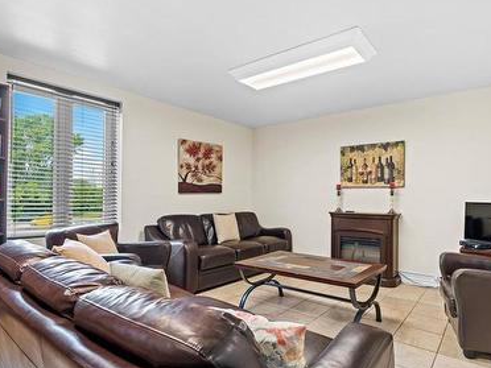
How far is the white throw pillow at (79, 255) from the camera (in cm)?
194.2
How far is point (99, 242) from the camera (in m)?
2.75
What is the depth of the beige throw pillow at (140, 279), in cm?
160.3
